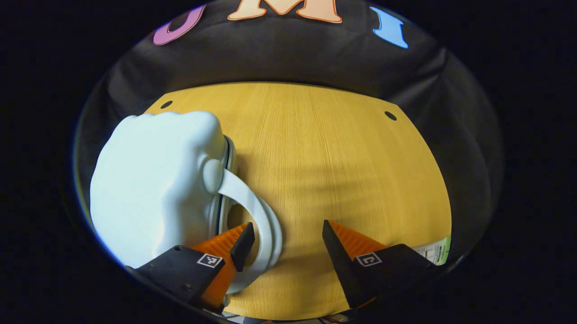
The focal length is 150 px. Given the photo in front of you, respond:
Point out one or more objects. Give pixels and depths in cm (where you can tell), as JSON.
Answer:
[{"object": "white suitcase", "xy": [153, 189]}, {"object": "handle", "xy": [252, 211]}, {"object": "wooden table", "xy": [333, 171], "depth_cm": 29.6}]

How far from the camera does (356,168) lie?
305mm

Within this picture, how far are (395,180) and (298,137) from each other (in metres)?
0.283

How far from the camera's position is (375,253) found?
6.8 centimetres

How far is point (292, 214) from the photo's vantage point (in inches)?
9.40

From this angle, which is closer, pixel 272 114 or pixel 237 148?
pixel 237 148

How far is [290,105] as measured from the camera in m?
0.400

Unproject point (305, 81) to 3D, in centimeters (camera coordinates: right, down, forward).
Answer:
(6.6, -35.9, 46.1)

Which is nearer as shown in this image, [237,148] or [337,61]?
[237,148]

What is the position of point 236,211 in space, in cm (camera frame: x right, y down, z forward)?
(-8.4, 8.7, 21.6)

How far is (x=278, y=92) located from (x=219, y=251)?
0.495 meters

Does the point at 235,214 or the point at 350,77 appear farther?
the point at 350,77

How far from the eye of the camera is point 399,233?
0.222 m

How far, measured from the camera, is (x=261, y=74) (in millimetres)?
427

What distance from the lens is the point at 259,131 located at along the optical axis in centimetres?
33.4

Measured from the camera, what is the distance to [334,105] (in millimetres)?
420

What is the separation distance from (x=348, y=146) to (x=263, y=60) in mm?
425

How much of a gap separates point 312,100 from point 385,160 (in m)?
0.309
